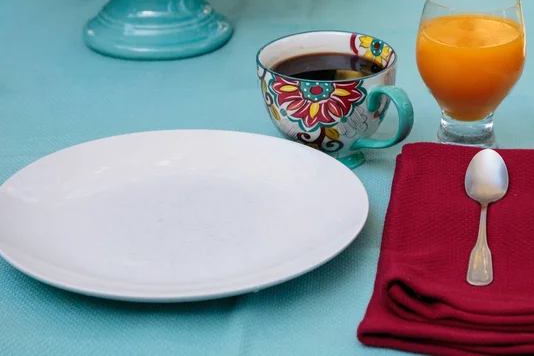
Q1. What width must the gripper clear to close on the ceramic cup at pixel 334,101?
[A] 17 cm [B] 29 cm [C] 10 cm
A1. [C]

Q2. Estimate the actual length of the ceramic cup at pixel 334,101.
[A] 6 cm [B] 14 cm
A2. [B]

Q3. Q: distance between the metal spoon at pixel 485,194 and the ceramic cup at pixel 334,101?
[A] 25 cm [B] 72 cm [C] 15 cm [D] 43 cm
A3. [C]

